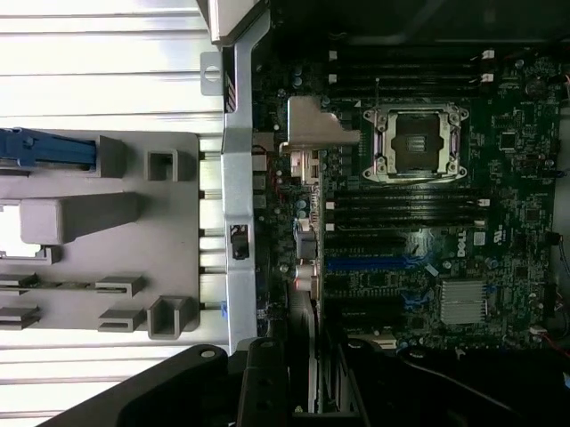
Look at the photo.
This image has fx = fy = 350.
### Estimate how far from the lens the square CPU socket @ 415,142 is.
The square CPU socket @ 415,142 has a depth from the camera of 33.5 cm.

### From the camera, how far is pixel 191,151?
Pixel 191,151 lies at roughly 35.2 cm from the camera.

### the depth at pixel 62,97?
Pixel 62,97 is at a depth of 35.1 cm.

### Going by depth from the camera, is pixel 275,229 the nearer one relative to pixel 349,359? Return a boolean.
false

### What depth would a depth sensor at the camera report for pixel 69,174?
Pixel 69,174 sits 35.2 cm from the camera.

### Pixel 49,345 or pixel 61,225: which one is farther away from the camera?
For pixel 49,345 versus pixel 61,225, the deeper object is pixel 49,345.

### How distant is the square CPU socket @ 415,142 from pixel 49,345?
The distance separating pixel 49,345 and the square CPU socket @ 415,142 is roughly 44.0 cm.

